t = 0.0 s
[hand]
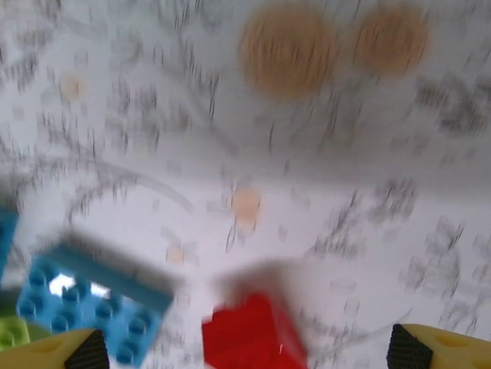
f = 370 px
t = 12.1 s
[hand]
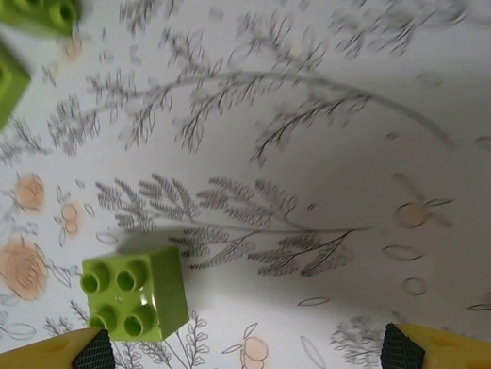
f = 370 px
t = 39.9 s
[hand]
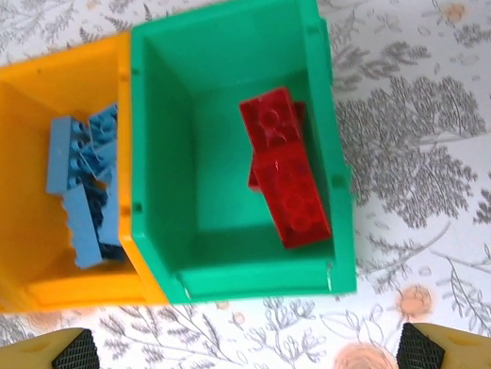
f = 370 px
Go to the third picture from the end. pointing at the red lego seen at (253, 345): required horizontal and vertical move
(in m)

right 0.003 meters, down 0.042 meters

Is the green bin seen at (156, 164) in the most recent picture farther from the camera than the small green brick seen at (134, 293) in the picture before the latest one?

yes

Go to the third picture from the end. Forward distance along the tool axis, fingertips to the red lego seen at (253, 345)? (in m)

about 0.040 meters

